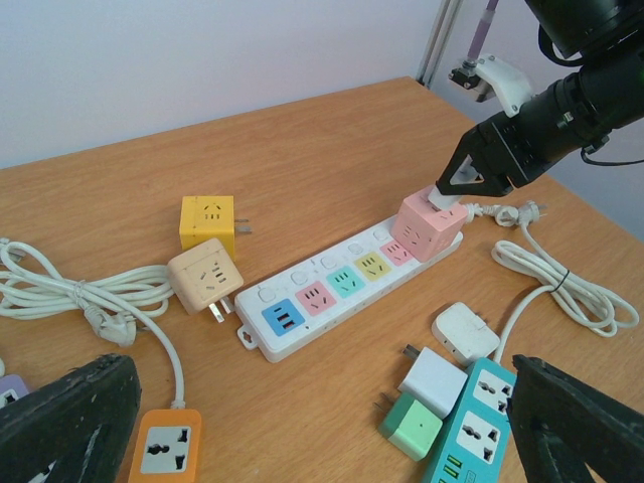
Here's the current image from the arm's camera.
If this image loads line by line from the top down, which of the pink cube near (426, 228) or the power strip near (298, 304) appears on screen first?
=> The pink cube.
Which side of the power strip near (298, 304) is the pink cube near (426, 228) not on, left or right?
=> Left.
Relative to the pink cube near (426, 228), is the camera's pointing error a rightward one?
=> No.
